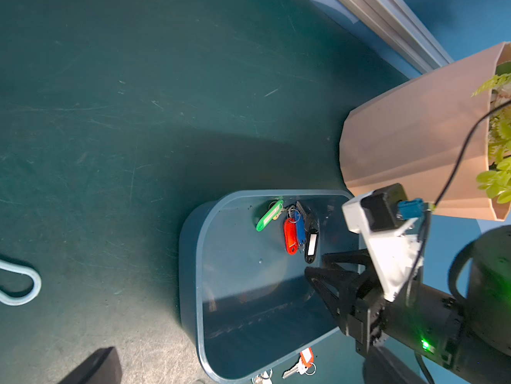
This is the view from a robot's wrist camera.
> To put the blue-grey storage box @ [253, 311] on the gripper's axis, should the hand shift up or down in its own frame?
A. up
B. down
B
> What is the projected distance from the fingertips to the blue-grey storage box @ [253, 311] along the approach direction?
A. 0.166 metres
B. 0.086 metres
A
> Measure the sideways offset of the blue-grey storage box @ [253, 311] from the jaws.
right by 0.013 metres
